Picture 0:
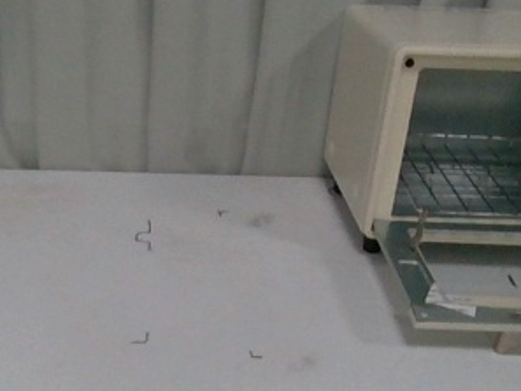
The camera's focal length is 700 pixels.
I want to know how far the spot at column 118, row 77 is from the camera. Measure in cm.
76.1
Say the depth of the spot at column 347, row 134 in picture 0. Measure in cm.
72.1
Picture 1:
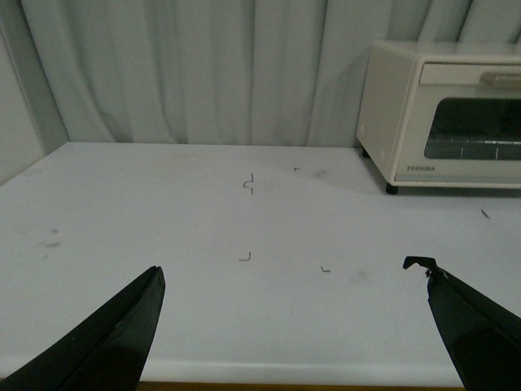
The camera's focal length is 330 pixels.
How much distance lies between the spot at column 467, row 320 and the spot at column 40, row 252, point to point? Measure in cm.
46.6
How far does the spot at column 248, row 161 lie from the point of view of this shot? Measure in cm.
64.1
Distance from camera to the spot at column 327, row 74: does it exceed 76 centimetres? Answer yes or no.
no
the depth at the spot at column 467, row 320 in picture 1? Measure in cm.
8.2
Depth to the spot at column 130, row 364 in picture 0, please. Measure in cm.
50.3
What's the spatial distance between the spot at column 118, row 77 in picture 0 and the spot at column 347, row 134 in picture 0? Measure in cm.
25.1
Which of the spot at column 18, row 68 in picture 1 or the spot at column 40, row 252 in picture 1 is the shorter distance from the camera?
spot at column 40, row 252 in picture 1
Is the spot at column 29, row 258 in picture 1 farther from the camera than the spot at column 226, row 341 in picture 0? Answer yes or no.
no
